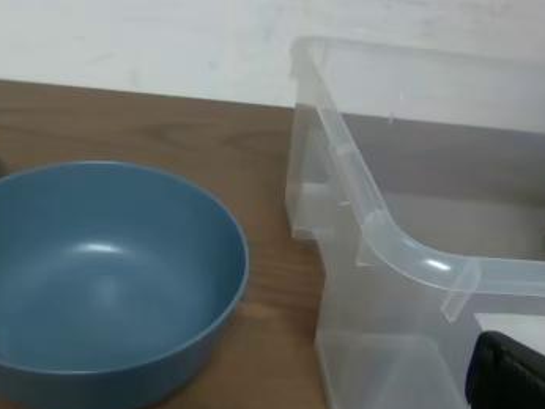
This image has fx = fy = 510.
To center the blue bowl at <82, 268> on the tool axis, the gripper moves 89 mm left and 130 mm down.
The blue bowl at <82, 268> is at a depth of 342 mm.
